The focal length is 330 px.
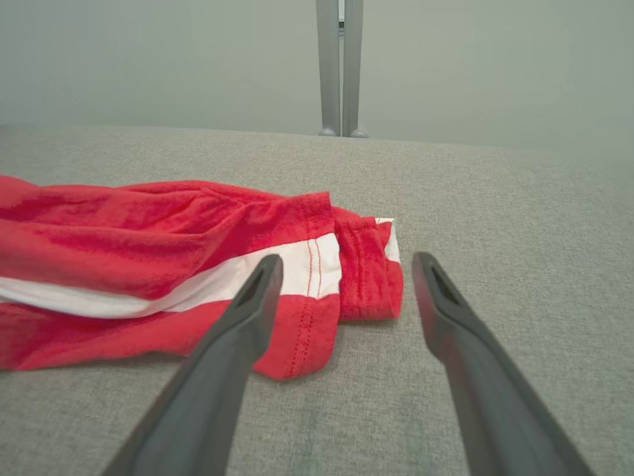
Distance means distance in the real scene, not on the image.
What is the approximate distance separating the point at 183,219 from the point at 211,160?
0.164m

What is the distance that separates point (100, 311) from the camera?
0.571 ft

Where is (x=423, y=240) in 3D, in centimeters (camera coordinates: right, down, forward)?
(8.0, 0.2, 24.0)

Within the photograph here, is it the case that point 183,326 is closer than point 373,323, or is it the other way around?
point 183,326

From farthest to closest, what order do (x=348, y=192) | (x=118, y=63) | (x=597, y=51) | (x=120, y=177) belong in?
(x=118, y=63) > (x=597, y=51) > (x=120, y=177) > (x=348, y=192)

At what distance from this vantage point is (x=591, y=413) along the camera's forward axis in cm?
15.1

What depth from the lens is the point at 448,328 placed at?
79mm

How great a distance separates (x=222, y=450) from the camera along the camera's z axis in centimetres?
6.4

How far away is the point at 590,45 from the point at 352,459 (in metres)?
0.689

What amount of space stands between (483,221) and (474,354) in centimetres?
21.6

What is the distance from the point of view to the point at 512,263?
0.729 feet

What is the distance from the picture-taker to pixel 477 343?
7.2 cm

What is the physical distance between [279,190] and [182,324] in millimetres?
153

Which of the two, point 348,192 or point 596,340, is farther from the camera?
point 348,192

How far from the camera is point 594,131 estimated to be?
572 millimetres

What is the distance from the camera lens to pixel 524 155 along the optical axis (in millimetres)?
345

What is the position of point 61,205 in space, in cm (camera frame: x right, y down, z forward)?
(-14.5, -1.8, 19.0)

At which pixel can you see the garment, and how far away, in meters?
(111, 244), 0.177 meters
